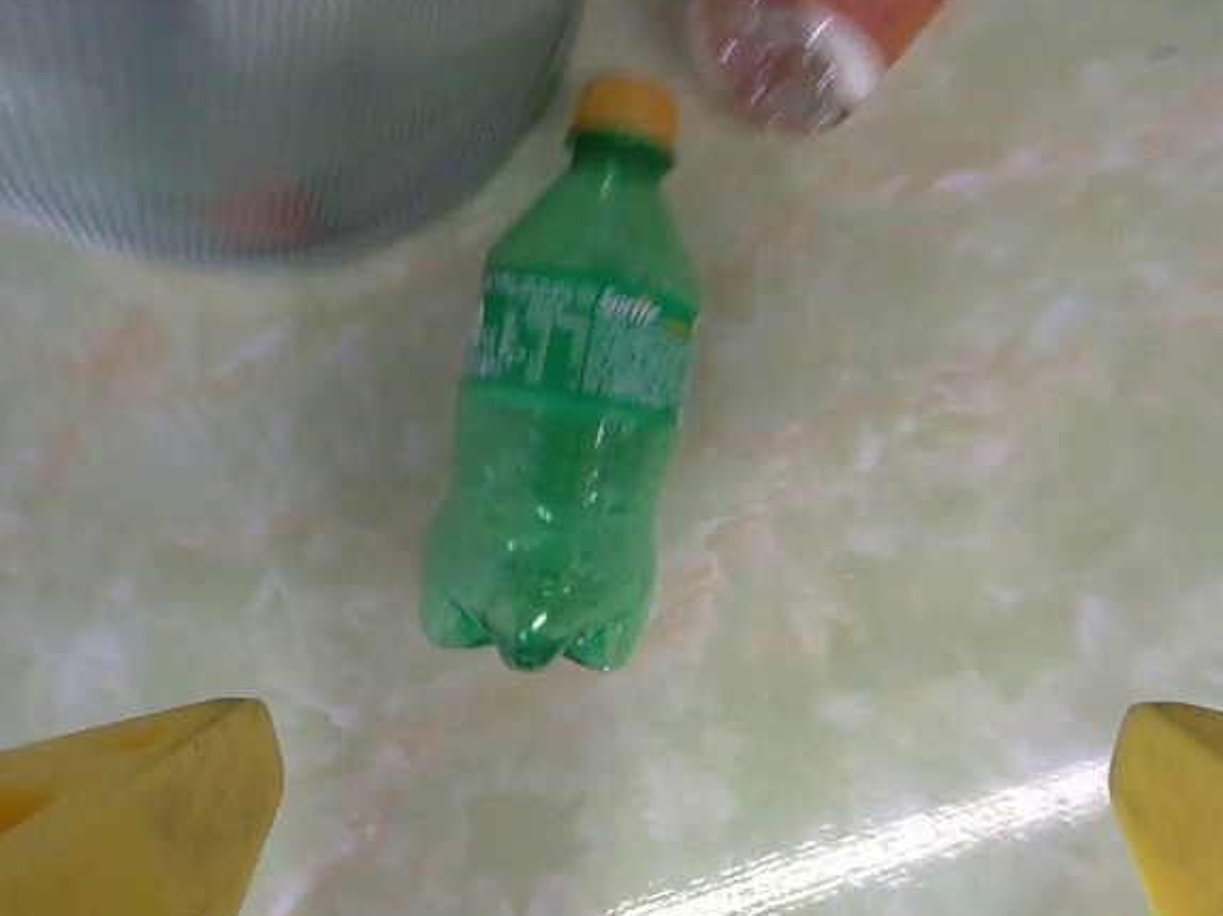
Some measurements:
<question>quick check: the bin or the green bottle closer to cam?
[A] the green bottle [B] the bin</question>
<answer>B</answer>
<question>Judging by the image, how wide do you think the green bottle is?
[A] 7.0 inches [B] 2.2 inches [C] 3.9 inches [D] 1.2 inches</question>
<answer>B</answer>
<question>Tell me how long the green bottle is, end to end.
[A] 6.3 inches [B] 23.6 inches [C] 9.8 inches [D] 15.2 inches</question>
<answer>A</answer>
